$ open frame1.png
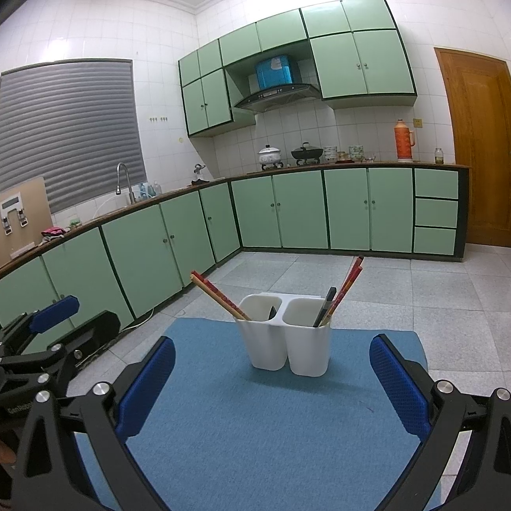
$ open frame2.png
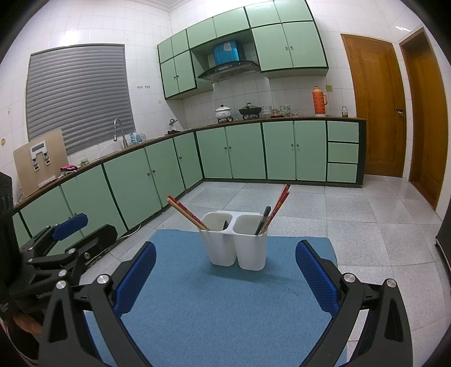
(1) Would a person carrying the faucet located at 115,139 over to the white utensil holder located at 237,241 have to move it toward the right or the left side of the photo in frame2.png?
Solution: Right
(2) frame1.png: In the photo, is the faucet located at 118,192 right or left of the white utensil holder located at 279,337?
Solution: Left
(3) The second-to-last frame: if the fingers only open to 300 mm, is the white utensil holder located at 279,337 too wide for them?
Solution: No
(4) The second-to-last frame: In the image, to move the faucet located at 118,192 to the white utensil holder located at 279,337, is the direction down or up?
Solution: Down
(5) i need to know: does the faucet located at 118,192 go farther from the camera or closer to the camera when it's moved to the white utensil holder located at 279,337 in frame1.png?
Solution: Closer
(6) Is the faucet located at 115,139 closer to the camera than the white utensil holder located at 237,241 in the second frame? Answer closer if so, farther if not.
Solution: Farther
